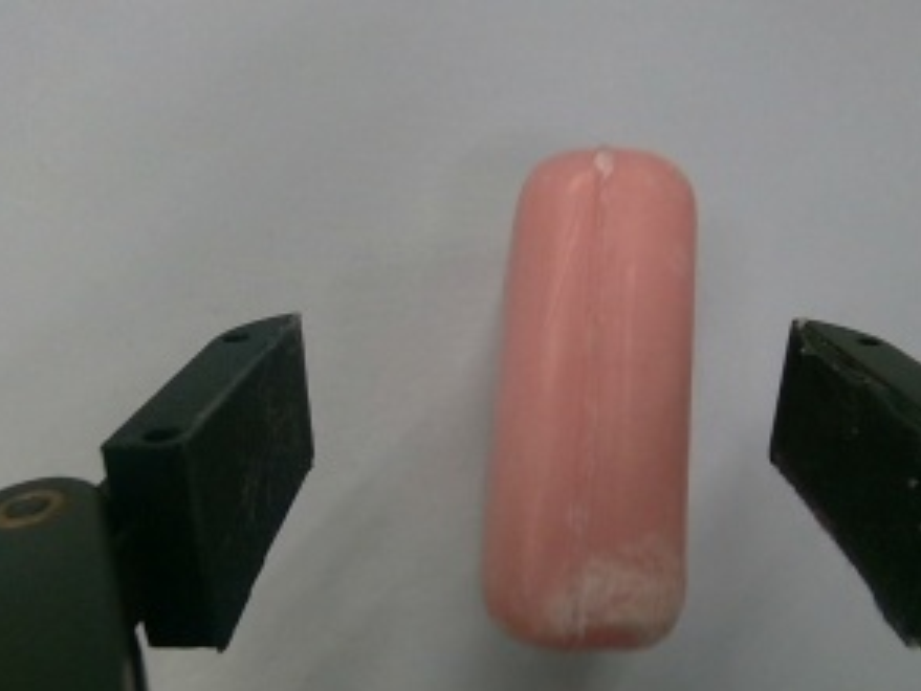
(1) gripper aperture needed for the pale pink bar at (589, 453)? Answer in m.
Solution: It measures about 0.029 metres.
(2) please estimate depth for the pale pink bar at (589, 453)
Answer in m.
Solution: Close to 0.098 metres.
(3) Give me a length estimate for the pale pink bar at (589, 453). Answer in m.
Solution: Roughly 0.075 metres at its longest.
